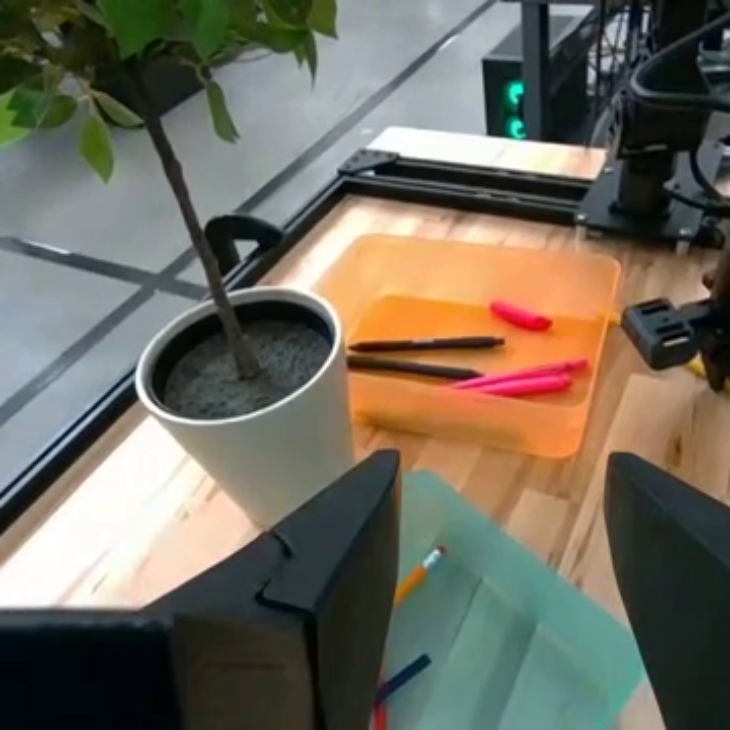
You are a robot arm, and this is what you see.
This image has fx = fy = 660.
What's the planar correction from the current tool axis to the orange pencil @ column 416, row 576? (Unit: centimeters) Left by 3.6 centimeters / down by 22.5 centimeters
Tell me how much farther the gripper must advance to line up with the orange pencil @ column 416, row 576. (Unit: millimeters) 270 millimeters
